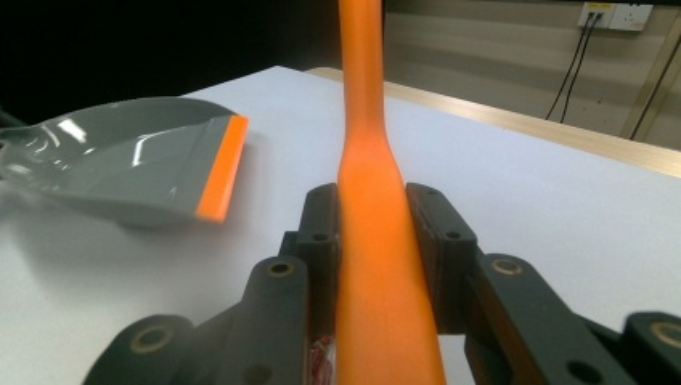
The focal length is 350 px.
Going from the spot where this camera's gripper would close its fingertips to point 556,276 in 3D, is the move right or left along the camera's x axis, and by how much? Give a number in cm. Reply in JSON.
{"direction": "right", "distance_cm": 11.9}

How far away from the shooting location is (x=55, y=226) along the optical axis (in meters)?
0.26

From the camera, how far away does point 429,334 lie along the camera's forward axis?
69mm

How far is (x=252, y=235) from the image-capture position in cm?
24.6

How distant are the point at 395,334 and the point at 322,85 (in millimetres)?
474

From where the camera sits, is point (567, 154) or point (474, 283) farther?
point (567, 154)

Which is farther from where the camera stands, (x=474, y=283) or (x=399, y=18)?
(x=399, y=18)

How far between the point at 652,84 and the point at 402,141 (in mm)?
1205

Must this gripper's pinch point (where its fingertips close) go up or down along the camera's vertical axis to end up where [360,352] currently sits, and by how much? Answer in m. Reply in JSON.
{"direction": "down", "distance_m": 0.024}

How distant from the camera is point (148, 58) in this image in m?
0.71

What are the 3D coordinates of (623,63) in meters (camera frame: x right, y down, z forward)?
(0.900, -0.407, 1.098)

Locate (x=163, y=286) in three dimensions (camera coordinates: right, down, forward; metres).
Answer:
(-0.108, 0.058, 0.211)

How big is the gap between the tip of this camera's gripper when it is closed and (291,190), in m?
0.18

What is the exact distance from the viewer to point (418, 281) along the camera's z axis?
7.8cm

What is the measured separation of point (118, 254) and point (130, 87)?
602mm

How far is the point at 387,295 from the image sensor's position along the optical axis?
7.5 cm

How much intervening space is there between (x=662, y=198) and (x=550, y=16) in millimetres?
1163

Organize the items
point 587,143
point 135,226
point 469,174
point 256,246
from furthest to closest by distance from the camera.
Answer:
point 587,143
point 469,174
point 135,226
point 256,246

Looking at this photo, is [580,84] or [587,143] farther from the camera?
[580,84]

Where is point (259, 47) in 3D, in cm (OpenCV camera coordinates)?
(-20.2, -36.3, 87.3)

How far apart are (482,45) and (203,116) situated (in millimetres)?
1268

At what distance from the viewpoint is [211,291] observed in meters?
0.21

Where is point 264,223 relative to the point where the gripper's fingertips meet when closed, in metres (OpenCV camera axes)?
(-0.064, 0.017, 0.143)

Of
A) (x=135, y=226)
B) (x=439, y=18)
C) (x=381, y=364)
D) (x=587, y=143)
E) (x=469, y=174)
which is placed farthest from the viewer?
(x=439, y=18)

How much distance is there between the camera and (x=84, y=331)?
0.19m

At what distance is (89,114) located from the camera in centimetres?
34.5
